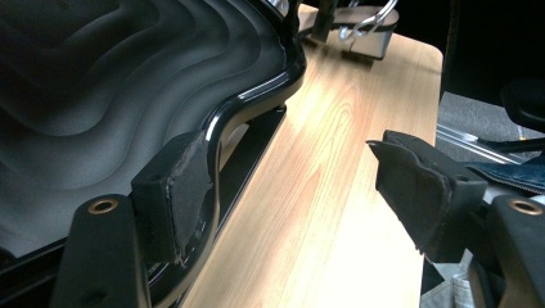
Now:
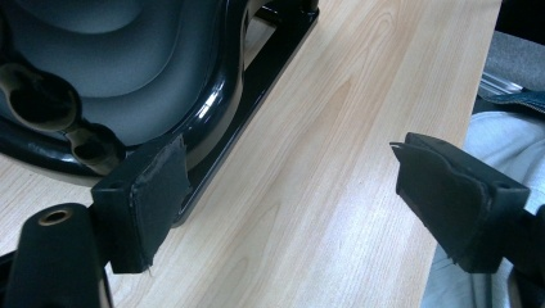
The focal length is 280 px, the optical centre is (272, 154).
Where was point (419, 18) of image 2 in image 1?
[374, 107]
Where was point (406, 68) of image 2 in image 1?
[368, 154]
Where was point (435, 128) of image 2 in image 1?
hidden
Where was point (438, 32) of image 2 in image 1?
[392, 118]
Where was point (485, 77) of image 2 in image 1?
[444, 130]
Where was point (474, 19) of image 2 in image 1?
[420, 105]
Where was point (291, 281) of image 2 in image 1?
out of view
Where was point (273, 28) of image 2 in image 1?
[246, 125]
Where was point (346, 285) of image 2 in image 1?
out of view
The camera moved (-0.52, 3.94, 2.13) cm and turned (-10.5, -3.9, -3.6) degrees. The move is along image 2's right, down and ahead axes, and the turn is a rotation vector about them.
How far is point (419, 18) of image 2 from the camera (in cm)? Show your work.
Match in image 1: (374, 107)
Lens distortion: small
With the camera's turn undone = (374, 107) rotated by (10.5, 3.9, 3.6) degrees = (406, 58)
Disparity in y = 58 - 18 = 40 px
Pixels from centre = 58 - 154 = -96 px
Depth = (focal length * move down - pixels from centre * move ahead) / disparity = (280 * 3.94 - (-96) * 2.13) / 40 = (1103.2 - (-204.48)) / 40 = 1307.68 / 40 = 32.7 cm
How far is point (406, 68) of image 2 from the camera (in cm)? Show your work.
Match in image 1: (368, 154)
Lens distortion: small
With the camera's turn undone = (368, 154) rotated by (10.5, 3.9, 3.6) degrees = (393, 108)
Disparity in y = 108 - 68 = 40 px
Pixels from centre = 108 - 154 = -46 px
Depth = (focal length * move down - pixels from centre * move ahead) / disparity = (280 * 3.94 - (-46) * 2.13) / 40 = (1103.2 - (-97.98)) / 40 = 1201.18 / 40 = 30.0 cm
